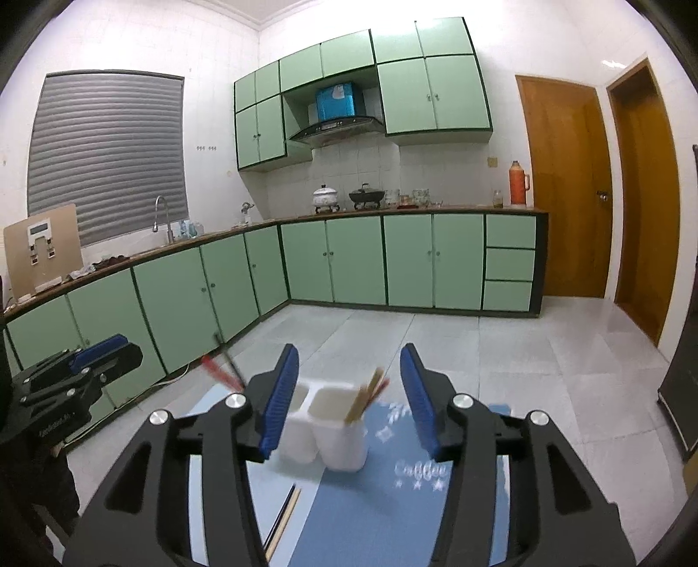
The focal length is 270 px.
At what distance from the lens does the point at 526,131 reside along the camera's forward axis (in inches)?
63.07

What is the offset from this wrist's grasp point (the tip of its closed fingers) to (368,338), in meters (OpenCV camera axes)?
(0.121, 0.309, 1.602)

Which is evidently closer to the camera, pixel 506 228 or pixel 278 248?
pixel 506 228

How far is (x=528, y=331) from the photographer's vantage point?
1.487 metres

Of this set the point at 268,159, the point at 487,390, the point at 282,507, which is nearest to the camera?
the point at 282,507

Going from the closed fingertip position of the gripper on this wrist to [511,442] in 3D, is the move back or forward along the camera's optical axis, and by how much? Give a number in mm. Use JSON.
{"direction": "back", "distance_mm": 65}

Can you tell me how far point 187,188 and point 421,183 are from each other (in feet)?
6.659

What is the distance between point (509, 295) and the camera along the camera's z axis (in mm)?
1652

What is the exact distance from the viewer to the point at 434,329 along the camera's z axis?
5.707 feet

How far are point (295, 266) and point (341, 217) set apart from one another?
0.633m

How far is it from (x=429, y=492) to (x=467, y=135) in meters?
2.111

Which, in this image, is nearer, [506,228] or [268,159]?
[506,228]

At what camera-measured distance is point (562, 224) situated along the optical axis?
5.683ft

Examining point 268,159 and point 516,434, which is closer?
point 516,434

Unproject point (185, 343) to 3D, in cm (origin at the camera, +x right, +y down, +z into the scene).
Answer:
(-102.7, 36.5, 141.6)

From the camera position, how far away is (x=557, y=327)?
4.724 feet

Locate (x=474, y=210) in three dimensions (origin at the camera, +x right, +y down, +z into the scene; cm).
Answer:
(81.7, -49.7, 158.0)

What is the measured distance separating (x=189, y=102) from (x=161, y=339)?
6.689 feet

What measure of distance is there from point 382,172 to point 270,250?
120.5 centimetres

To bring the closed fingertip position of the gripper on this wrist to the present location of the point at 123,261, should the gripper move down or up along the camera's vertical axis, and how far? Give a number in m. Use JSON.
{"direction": "up", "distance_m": 0.174}

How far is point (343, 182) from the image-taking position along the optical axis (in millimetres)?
2430

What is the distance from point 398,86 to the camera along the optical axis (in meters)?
1.549

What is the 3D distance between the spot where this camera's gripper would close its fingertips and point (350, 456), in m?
0.268

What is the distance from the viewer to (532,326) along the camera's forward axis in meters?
1.523

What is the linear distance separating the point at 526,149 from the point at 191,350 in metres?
2.940

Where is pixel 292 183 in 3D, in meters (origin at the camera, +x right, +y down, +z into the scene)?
(-0.616, -1.082, 2.649)

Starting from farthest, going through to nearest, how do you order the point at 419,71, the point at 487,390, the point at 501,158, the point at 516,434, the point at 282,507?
the point at 501,158 → the point at 419,71 → the point at 487,390 → the point at 282,507 → the point at 516,434
